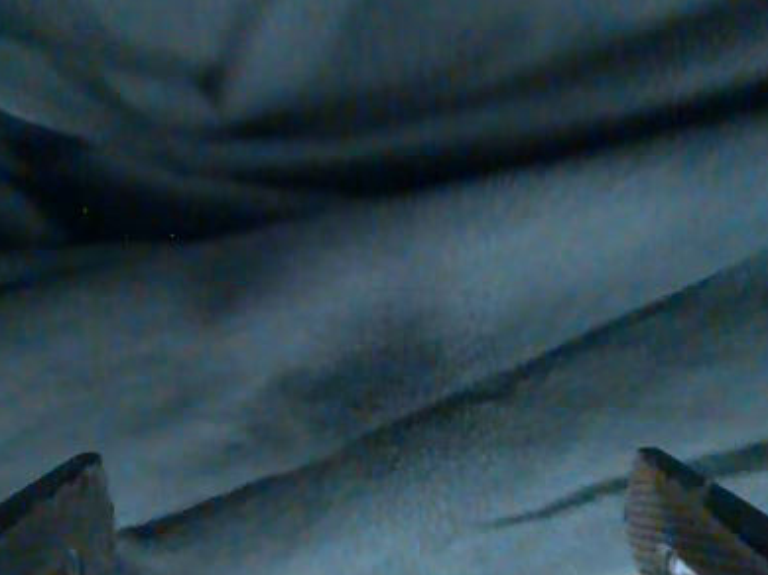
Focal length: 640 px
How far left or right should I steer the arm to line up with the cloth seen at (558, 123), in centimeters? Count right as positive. 4.2
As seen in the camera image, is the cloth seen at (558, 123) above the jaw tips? yes
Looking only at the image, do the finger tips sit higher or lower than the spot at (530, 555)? higher
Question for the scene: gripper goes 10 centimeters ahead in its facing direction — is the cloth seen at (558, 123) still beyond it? no
